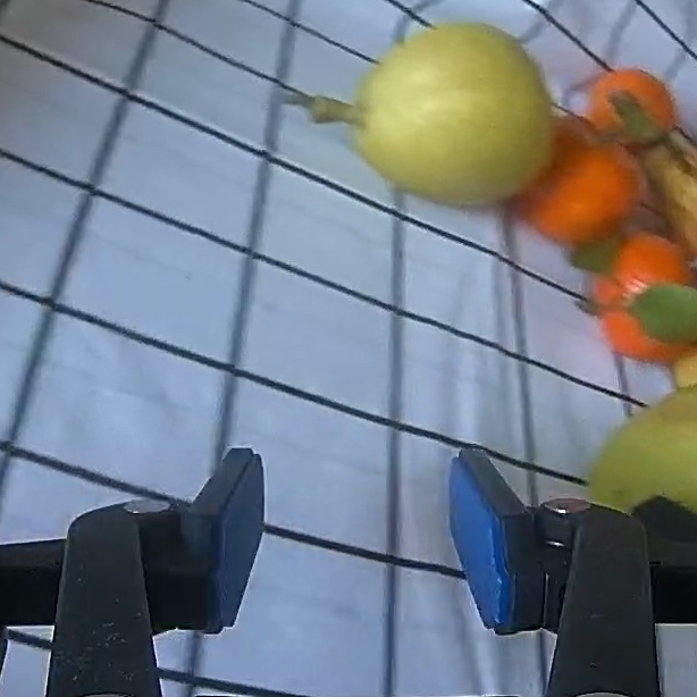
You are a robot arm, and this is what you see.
Operator: If only the left half of the picture were blacked out, would the tangerine located at (586, 193) be mostly blacked out too?
Options: no | yes
Robot: no
Operator: In a mirror-image copy of this photo, is the tangerine located at (586, 193) to the right or left of the fruit located at (453, 116)?
Options: left | right
Robot: left
